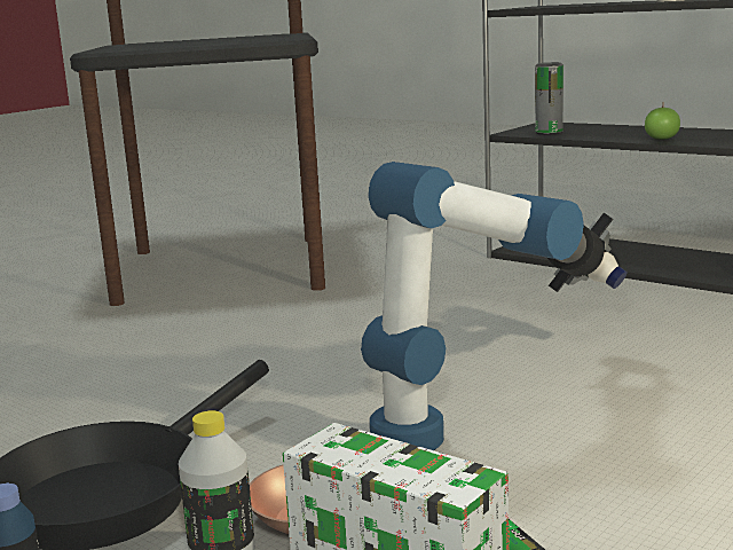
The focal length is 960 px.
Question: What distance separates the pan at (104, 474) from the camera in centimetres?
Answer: 112.0 cm

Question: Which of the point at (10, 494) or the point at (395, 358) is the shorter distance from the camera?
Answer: the point at (10, 494)

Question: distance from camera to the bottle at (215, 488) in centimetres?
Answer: 90.4 cm

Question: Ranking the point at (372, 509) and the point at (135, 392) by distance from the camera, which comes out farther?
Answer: the point at (135, 392)

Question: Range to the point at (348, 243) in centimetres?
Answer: 213.6 cm

